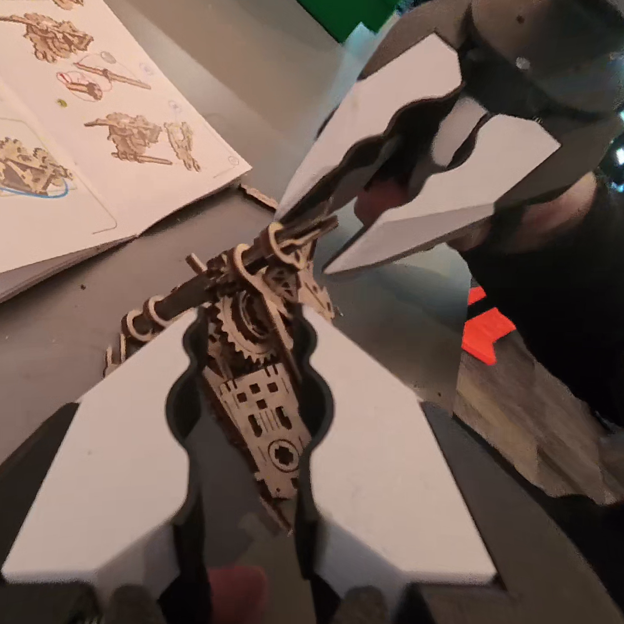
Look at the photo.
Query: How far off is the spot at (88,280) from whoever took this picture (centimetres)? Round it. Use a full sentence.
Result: The distance from the camera to the spot at (88,280) is 17 centimetres.
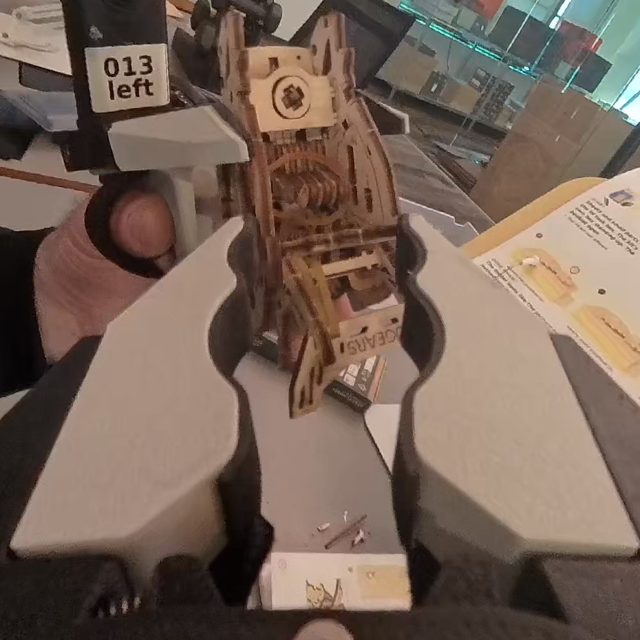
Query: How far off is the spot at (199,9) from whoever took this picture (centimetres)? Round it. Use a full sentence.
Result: The distance from the camera to the spot at (199,9) is 131 centimetres.
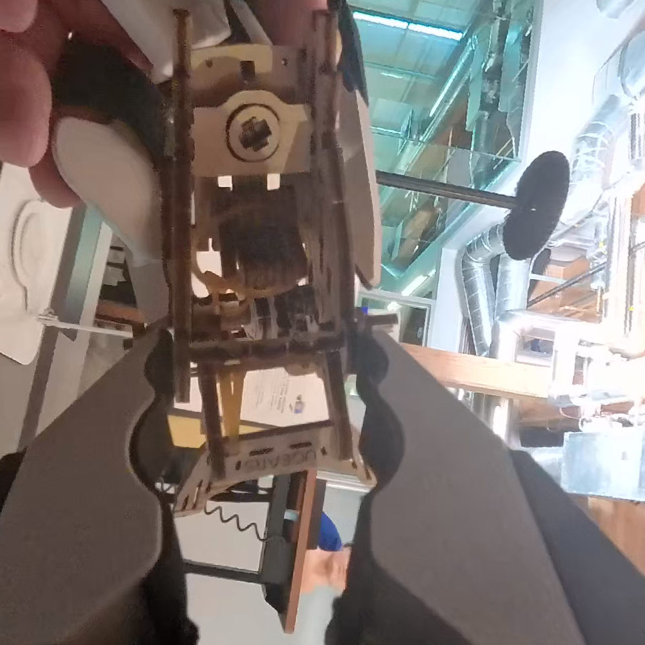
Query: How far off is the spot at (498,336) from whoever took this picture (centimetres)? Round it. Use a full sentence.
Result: The distance from the camera to the spot at (498,336) is 356 centimetres.
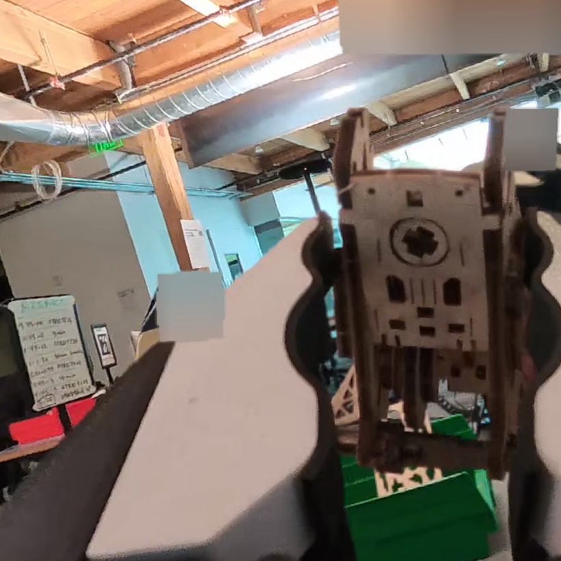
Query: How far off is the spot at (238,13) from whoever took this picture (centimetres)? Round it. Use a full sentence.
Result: The distance from the camera to the spot at (238,13) is 433 centimetres.
